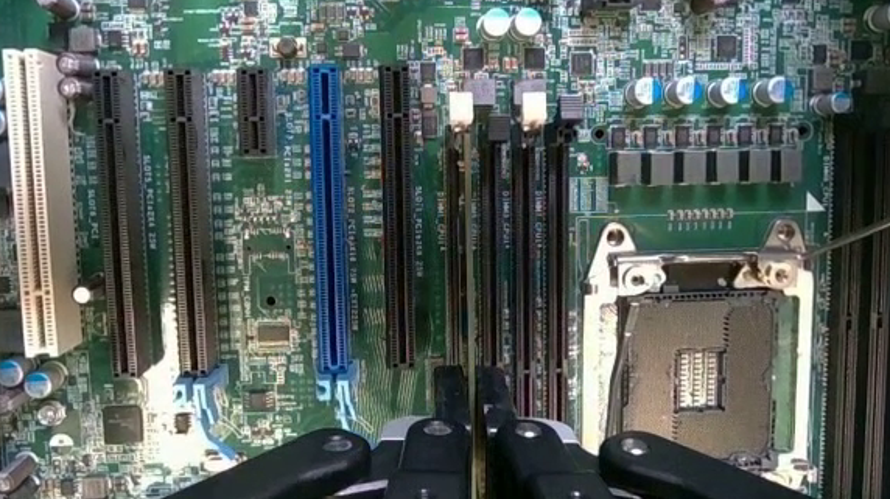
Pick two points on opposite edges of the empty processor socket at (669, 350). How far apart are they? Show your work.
Physical size ≈ 7.6 cm
Edges: (583, 348), (807, 354)
Apparent size = √((807 - 583)² + (354 - 348)²) = 224 px
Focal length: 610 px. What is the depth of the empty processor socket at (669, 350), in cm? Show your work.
Depth = focal length × physical size / apparent size = 610 × 7.6 / 224 = 20.7 cm
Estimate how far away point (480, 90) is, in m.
0.183
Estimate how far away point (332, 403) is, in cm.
19.2
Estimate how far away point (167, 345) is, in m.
0.188
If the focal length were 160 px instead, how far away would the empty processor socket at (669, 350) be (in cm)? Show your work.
Depth = focal length × physical size / apparent size = 160 × 7.6 / 224 = 5.4 cm
